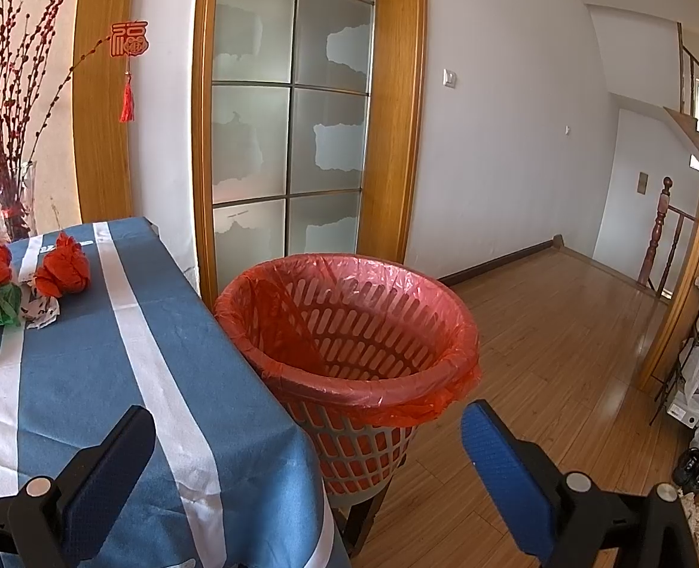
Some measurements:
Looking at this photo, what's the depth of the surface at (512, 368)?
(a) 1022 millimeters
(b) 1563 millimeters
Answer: b
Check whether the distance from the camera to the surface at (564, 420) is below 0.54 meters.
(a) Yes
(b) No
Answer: b
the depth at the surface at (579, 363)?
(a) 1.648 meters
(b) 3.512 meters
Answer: a
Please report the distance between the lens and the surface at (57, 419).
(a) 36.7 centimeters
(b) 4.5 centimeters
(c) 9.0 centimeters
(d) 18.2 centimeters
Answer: d
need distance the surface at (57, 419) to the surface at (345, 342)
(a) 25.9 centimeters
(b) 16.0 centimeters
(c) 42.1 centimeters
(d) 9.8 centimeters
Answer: c
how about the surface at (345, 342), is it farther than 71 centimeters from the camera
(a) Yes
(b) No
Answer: b
